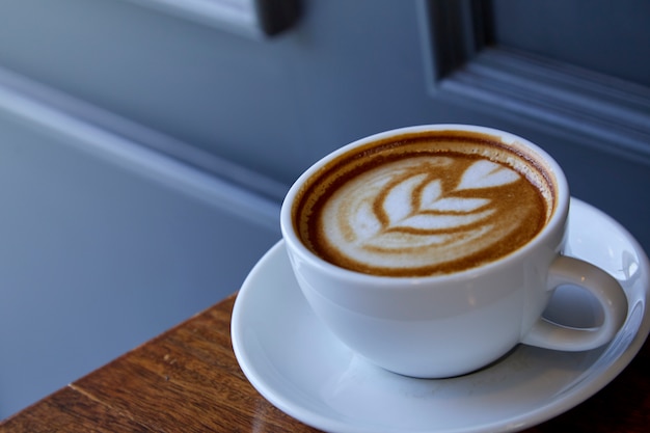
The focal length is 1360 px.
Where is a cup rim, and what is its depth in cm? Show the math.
Location: (474, 271)
Edge pixels: (280, 223), (567, 188)
Span in the image = sqrt((567 - 280)^2 + (223 - 188)^2) = 289 px
True span ≈ 9.9 cm
Distance from the camera = focal length * true span / span in the image = 1360 * 9.9 / 289 = 46.6 cm
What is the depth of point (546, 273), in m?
0.452
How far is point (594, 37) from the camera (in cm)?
60.5
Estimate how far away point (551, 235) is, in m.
0.445
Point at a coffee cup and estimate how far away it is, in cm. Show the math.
Location: (439, 249)
Edge pixels: (280, 215), (623, 293)
Span in the image = sqrt((623 - 280)^2 + (293 - 215)^2) = 352 px
True span ≈ 12.1 cm
Distance from the camera = focal length * true span / span in the image = 1360 * 12.1 / 352 = 46.8 cm
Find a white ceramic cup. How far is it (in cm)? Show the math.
Location: (455, 299)
Edge pixels: (302, 290), (623, 293)
Span in the image = sqrt((623 - 302)^2 + (293 - 290)^2) = 321 px
True span ≈ 10.7 cm
Distance from the camera = focal length * true span / span in the image = 1360 * 10.7 / 321 = 45.3 cm
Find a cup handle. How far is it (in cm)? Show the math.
Location: (601, 294)
Edge pixels: (556, 349), (604, 271)
Span in the image = sqrt((604 - 556)^2 + (349 - 271)^2) = 92 px
True span ≈ 3.1 cm
Distance from the camera = focal length * true span / span in the image = 1360 * 3.1 / 92 = 45.8 cm
